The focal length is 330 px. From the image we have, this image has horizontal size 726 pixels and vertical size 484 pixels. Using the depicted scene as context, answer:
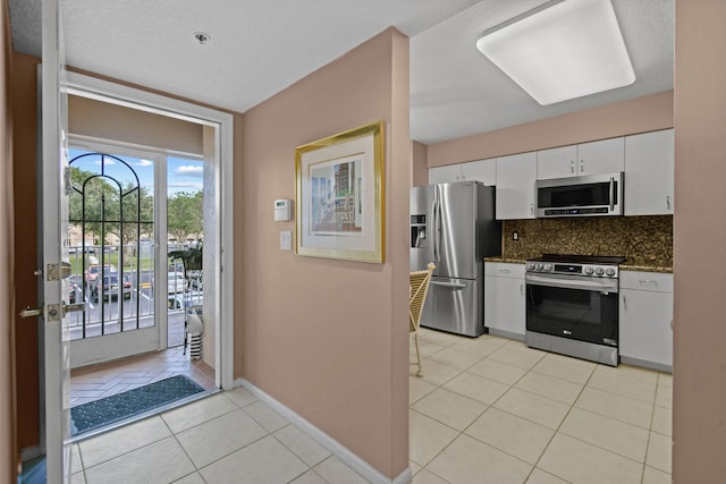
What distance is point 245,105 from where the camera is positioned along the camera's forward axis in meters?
2.62

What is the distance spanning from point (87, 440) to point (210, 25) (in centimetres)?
255

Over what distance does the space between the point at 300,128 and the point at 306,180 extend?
1.23ft

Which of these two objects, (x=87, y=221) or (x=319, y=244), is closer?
(x=319, y=244)

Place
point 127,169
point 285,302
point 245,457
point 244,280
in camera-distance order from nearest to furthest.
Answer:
point 245,457 → point 285,302 → point 244,280 → point 127,169

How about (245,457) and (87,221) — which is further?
(87,221)

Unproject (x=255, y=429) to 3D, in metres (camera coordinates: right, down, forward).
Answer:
(-0.72, 1.25, 2.17)

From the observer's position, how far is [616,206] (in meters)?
3.20

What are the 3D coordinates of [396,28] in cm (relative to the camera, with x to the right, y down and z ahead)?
(17, -107, 164)

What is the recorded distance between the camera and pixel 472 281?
153 inches

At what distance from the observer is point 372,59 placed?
171 cm

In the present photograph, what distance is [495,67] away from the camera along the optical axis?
2408mm

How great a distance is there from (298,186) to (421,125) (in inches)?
85.1

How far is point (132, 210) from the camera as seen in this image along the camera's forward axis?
3.38m

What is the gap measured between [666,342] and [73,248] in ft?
17.8

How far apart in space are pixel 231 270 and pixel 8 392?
5.03ft

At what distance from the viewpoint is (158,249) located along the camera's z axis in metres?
3.52

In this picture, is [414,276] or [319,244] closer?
[319,244]

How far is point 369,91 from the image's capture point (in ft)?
5.65

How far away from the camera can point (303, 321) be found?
219 cm

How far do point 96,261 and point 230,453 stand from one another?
245cm

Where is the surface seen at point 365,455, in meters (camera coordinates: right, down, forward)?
(0.02, 1.15, 1.76)

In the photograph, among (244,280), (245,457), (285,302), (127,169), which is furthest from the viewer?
(127,169)
